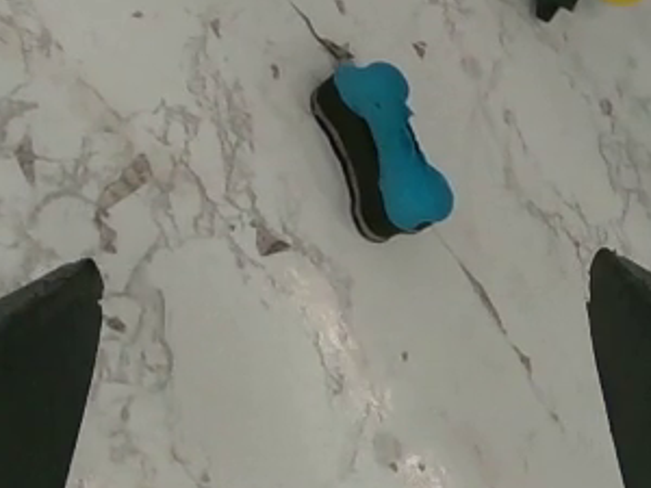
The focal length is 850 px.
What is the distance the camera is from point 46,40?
0.302 meters

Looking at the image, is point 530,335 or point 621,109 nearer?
point 530,335

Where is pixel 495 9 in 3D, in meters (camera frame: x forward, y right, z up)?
(0.441, 0.091, 0.125)

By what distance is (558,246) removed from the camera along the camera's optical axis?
0.405 meters

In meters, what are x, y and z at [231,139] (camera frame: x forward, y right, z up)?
(0.329, -0.036, 0.041)

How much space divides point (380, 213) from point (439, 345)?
61mm

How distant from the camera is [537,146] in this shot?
1.380 feet

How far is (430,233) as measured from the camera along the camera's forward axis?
36.6 centimetres

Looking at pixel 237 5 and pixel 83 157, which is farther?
pixel 237 5

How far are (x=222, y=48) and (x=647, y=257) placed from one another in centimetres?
24.6

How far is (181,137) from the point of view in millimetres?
317

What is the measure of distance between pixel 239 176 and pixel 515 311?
5.44 inches

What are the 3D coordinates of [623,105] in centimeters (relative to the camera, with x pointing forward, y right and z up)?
(47.3, 17.0, 7.9)

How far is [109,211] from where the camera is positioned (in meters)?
0.294

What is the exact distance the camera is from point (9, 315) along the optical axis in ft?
0.379

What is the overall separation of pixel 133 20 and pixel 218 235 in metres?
0.090

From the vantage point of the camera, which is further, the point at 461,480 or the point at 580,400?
the point at 580,400

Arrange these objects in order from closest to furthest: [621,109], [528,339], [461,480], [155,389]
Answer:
[155,389] < [461,480] < [528,339] < [621,109]

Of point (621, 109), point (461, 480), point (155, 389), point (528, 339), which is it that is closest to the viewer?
point (155, 389)

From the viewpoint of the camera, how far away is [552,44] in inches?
17.99

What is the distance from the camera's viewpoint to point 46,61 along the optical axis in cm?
29.9

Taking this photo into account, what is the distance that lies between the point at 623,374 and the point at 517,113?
0.309 meters

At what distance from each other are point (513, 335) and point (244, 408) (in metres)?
0.133
